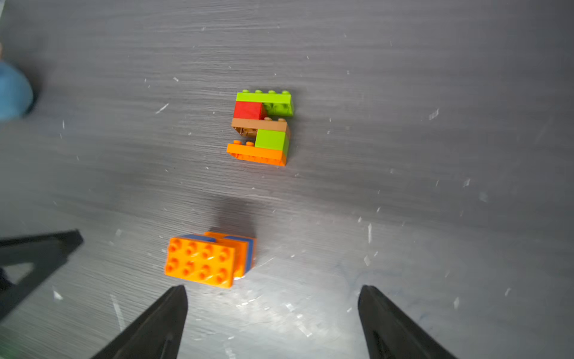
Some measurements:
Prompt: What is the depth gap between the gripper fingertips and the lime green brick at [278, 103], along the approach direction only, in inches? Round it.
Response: 7

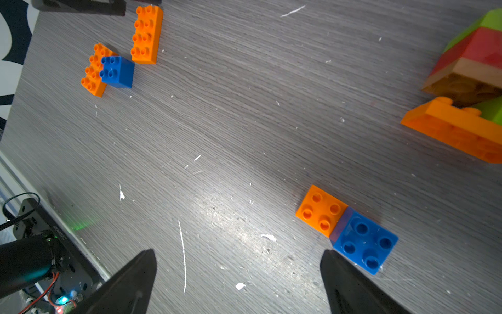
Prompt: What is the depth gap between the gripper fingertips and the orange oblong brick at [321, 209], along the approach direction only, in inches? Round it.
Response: 2

